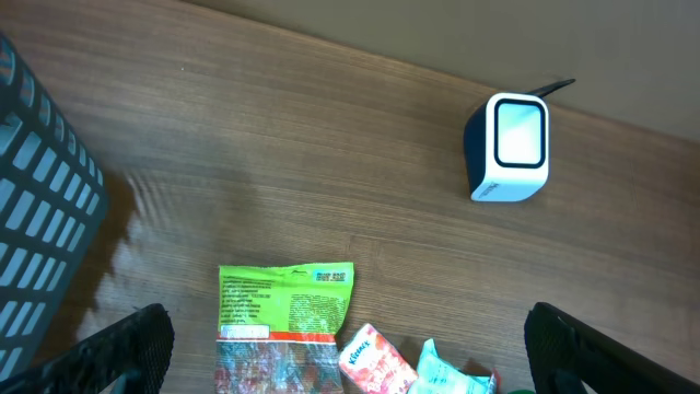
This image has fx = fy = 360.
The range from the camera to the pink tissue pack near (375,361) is 36cm.
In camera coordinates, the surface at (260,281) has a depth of 37cm.
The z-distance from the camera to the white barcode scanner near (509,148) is 43cm.
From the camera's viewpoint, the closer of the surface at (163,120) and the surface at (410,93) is the surface at (163,120).
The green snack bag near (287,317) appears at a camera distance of 36cm.
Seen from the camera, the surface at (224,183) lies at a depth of 42cm.
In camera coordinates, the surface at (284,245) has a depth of 41cm.
